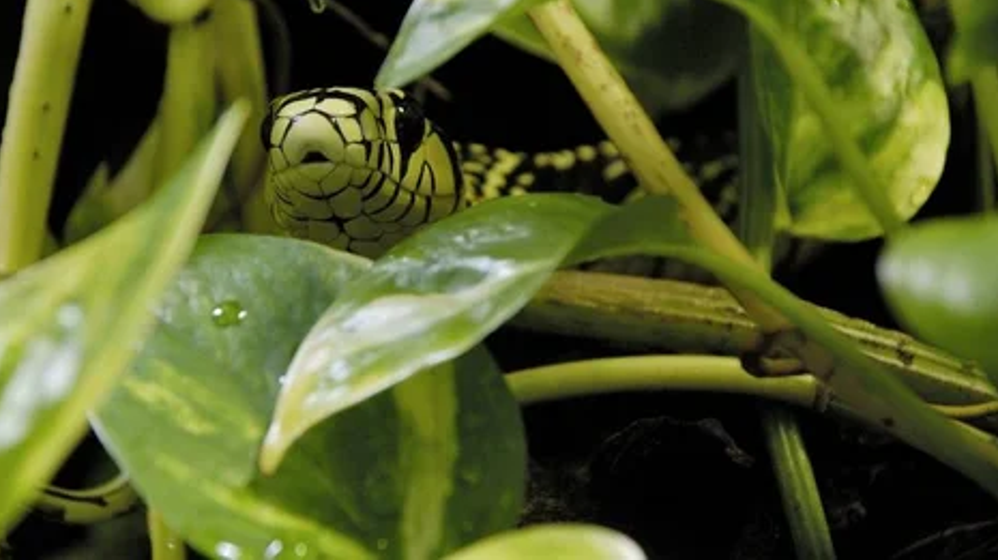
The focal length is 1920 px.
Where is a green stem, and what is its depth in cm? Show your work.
Position in the image: (728, 329)
Edge pixels: (535, 295), (986, 380)
Apparent span = sqrt((986 - 535)^2 + (380 - 295)^2) = 459 px
Real span ≈ 8.5 cm
Depth = focal length * real span / apparent span = 1920 * 8.5 / 459 = 35.6 cm
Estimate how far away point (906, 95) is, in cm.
32.1
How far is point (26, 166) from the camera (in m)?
0.367
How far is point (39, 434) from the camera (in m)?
0.210
